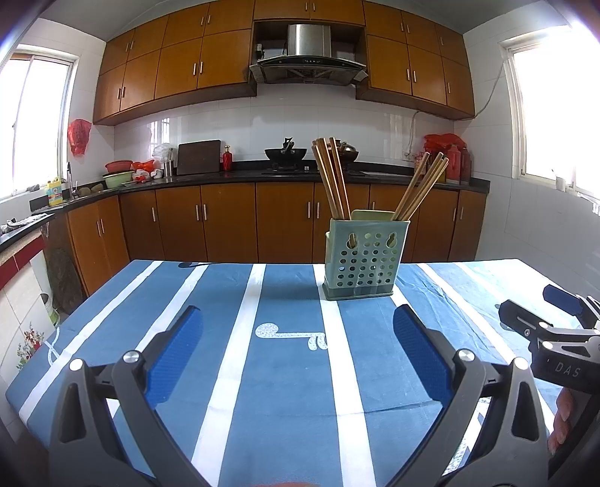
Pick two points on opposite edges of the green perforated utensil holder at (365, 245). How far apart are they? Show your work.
True size ~ 15.3 cm
Opposite edges: (364, 297), (368, 210)
Size in the image = sqrt((368 - 364)**2 + (297 - 210)**2) = 87 px
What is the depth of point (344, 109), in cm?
175.6
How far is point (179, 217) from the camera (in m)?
1.457
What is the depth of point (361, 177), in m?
1.422
